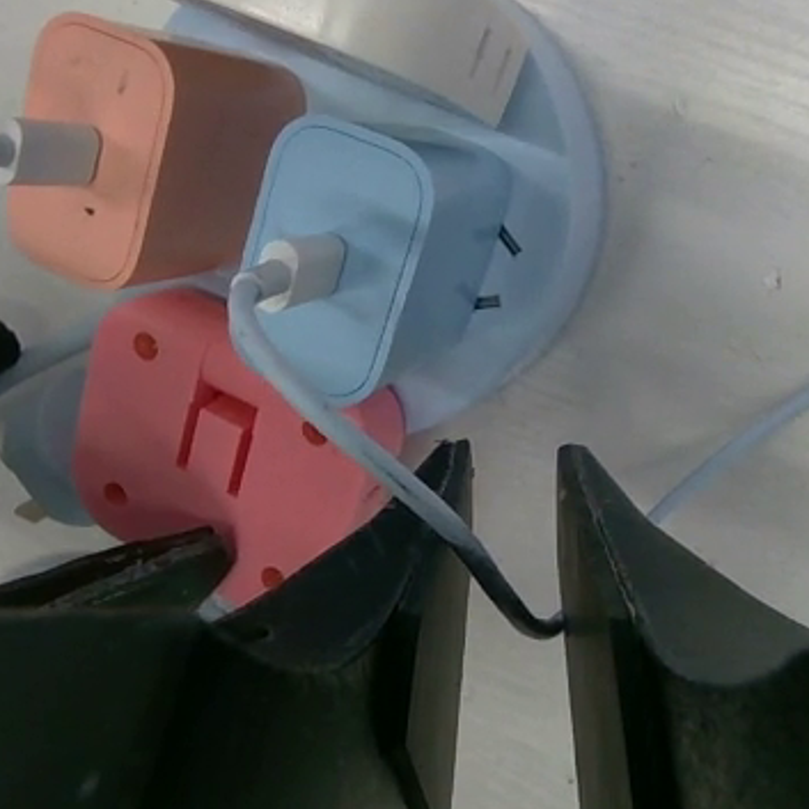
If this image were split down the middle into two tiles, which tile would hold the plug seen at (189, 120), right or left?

left

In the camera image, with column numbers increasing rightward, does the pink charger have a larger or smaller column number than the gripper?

smaller

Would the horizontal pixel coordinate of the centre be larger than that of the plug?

yes

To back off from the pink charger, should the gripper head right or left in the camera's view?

right

